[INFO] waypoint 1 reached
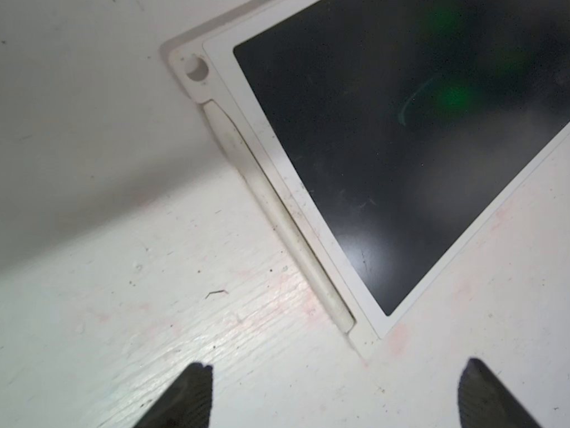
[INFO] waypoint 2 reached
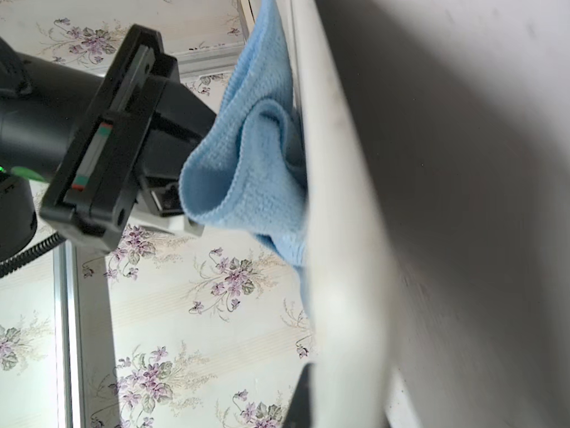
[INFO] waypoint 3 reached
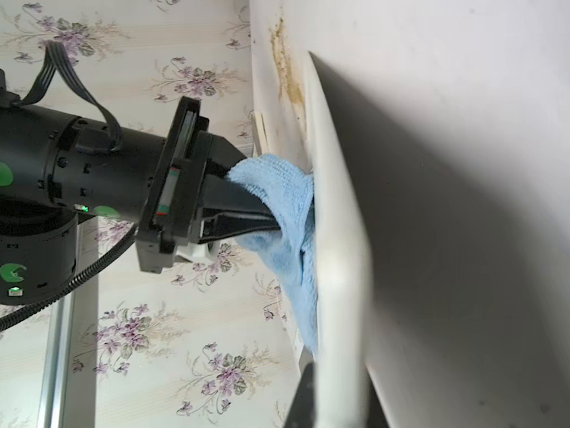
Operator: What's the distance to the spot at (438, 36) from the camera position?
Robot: roughly 9.7 cm
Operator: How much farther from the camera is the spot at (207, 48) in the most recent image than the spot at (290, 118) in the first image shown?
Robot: 54.1 cm
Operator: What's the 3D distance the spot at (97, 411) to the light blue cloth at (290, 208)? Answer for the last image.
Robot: roughly 66.3 cm
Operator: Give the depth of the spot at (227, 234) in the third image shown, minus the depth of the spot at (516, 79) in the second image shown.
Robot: 19.2 cm
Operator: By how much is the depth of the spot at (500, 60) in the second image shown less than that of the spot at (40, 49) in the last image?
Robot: 60.4 cm
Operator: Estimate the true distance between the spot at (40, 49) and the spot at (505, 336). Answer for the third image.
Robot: roughly 78.4 cm
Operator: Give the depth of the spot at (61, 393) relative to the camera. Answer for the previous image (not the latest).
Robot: roughly 65.5 cm
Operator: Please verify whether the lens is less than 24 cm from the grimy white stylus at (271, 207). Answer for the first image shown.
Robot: yes
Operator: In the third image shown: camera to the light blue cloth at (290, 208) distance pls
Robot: roughly 22.2 cm
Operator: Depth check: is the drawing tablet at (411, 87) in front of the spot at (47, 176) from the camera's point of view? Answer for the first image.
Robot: no
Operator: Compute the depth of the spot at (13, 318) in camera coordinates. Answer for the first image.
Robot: roughly 14.4 cm
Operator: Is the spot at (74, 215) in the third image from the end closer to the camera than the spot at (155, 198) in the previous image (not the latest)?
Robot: yes
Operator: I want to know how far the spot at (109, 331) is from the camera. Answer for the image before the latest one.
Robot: roughly 72.5 cm
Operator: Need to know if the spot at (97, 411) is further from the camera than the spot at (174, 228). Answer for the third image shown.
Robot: yes
